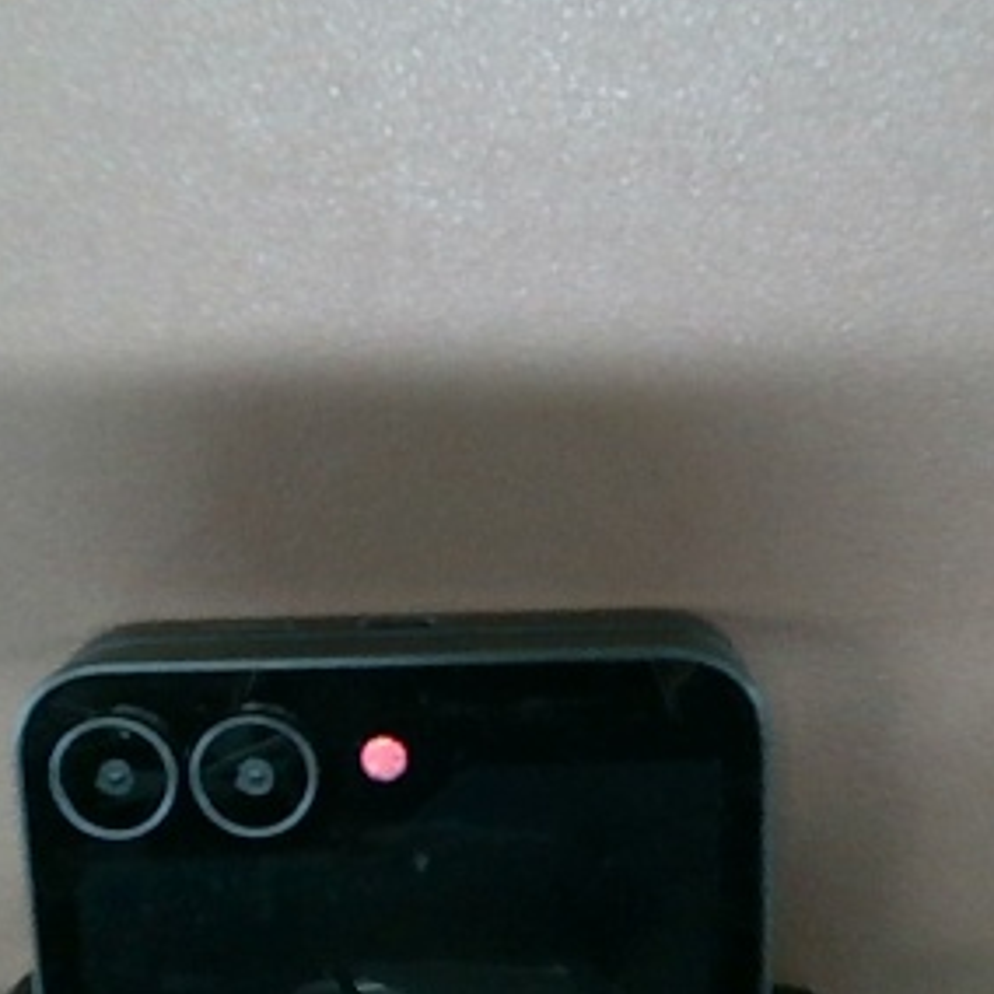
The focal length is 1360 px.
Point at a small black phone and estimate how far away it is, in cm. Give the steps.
Location: (404, 890)
Opposite edges: (39, 988), (764, 978)
Span in pixels = √((764 − 39)² + (988 − 978)²) = 725 px
True span ≈ 7.2 cm
Depth = focal length × true span ÷ span in pixels = 1360 × 7.2 ÷ 725 = 13.5 cm
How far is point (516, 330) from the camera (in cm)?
13.1
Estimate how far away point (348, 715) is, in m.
0.131
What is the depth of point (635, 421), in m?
0.133
